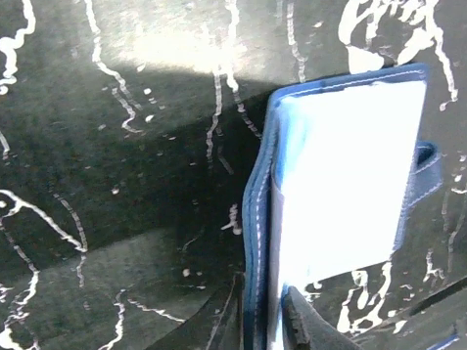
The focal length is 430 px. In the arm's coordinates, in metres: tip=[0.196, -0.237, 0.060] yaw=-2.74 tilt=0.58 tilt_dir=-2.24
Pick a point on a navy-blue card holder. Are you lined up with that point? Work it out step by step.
Navy-blue card holder: pixel (347, 176)
Spot straight below the gripper: (258, 287)
Error right in the image ≈ 0.066 m
Error up in the image ≈ 0.012 m
Image right, in the arm's axes = (cos(yaw), sin(yaw)) = (cos(-2.74), sin(-2.74)) = (-0.920, -0.391)
Image up, in the arm's axes = (-sin(yaw), cos(yaw)) = (0.391, -0.920)
Move = error right × image right + error up × image up = 0.066 × (-0.920, -0.391) + 0.012 × (0.391, -0.920) = (-0.056, -0.037) m
Target = tip + move = (0.196, -0.237) + (-0.056, -0.037) = (0.140, -0.274) m
Length of the move = √((-0.056)² + (-0.037)²) = 0.067 m
Lined up (within 0.02 m)? 0.067 ≥ 0.02, so no
